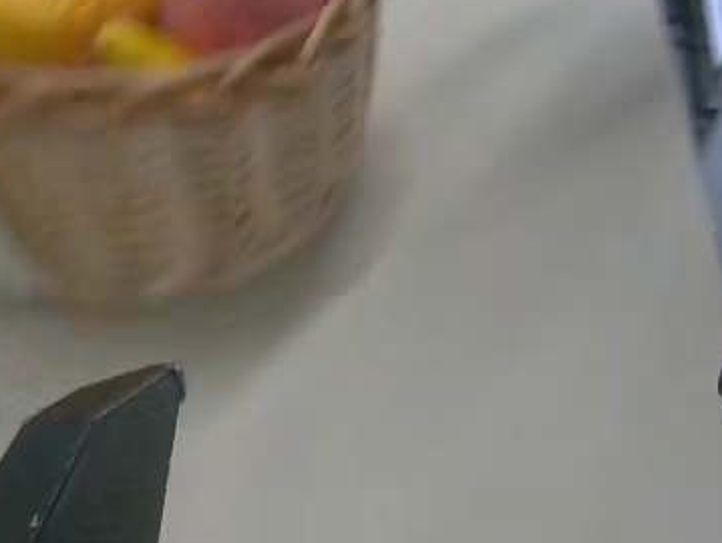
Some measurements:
<question>If I drew a straight line from pixel (27, 527) to the basket at (153, 177), how long would it be?
(A) 18.8 centimetres (B) 74.9 centimetres (C) 37.5 centimetres (D) 9.4 centimetres</question>
<answer>A</answer>
<question>Next: pixel (628, 29) or the basket at (153, 177), which is closer to the camera?
(A) pixel (628, 29) (B) the basket at (153, 177)</question>
<answer>B</answer>
<question>Would pixel (208, 9) be more than 20 centimetres from the camera in this shot?
(A) No (B) Yes</question>
<answer>B</answer>
<question>Camera-to-pixel (27, 527) range?
(A) 27.9 centimetres (B) 6.1 centimetres (C) 10.2 centimetres (D) 16.8 centimetres</question>
<answer>B</answer>
